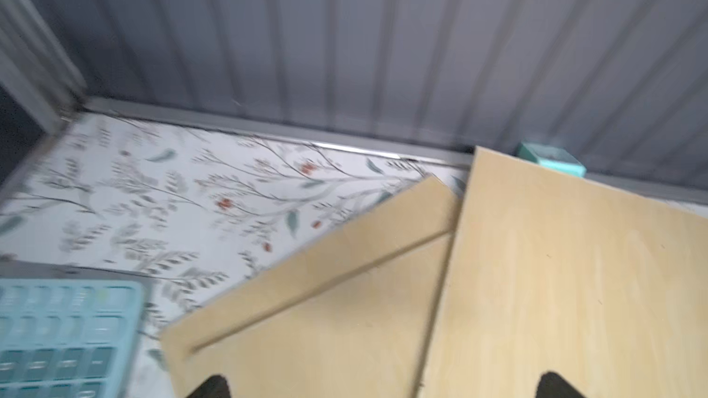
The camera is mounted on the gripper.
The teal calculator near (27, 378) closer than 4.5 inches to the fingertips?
no
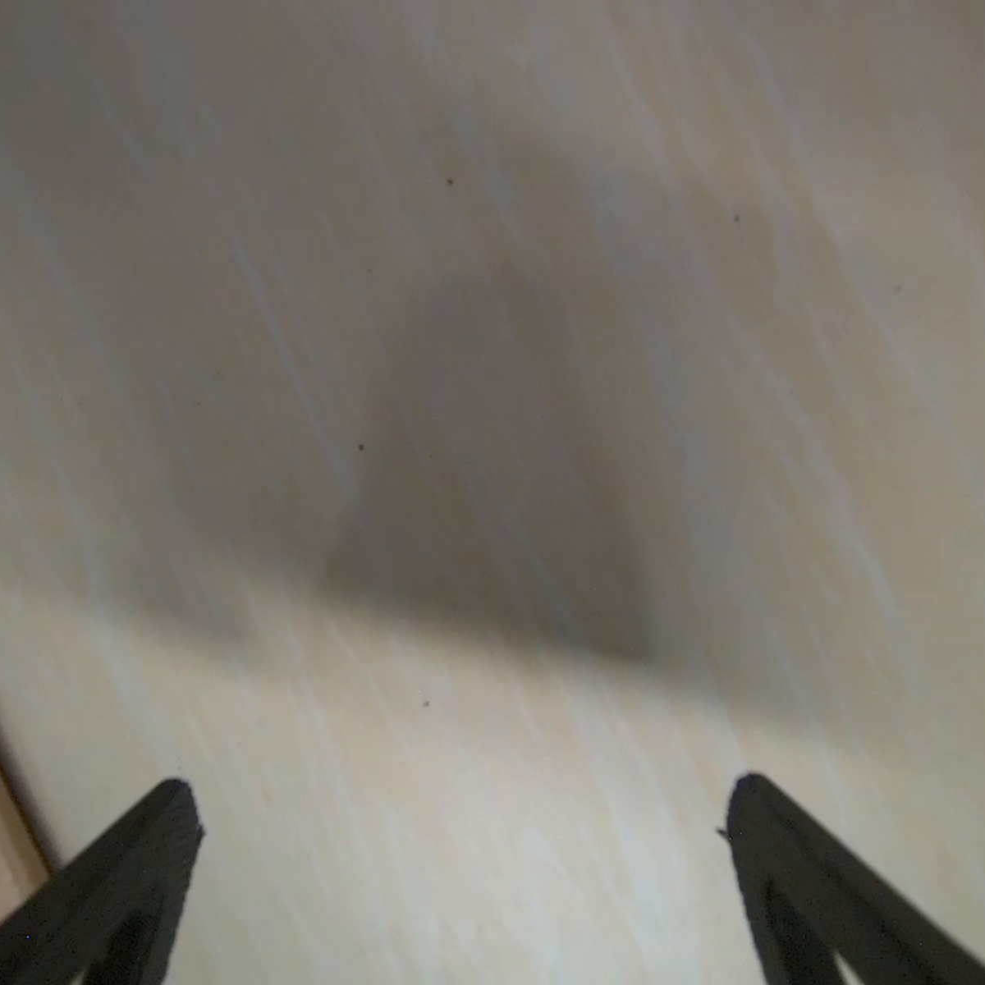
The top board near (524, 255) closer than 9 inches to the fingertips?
yes
